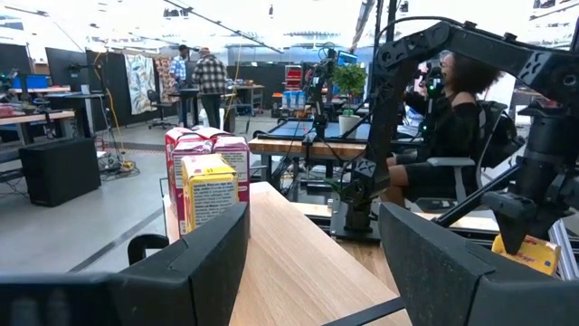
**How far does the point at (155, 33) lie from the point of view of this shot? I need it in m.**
4.917 meters.

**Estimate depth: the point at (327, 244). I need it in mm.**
371 millimeters.

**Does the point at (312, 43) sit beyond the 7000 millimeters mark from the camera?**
No.

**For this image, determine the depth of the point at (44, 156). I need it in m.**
2.583 meters.

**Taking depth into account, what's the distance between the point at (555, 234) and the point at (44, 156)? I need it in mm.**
3392 millimeters.

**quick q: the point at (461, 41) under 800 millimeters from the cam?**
Yes.

